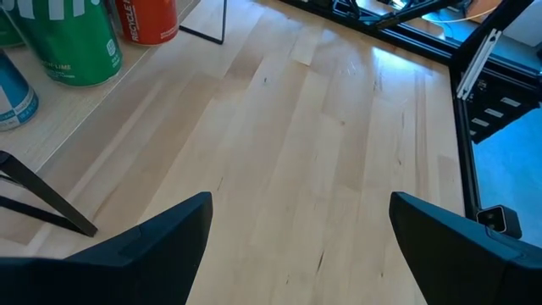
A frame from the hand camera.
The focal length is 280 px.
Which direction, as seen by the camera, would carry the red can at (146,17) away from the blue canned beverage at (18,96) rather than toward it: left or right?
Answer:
Right
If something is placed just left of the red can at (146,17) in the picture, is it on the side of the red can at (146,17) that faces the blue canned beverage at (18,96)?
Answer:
Yes
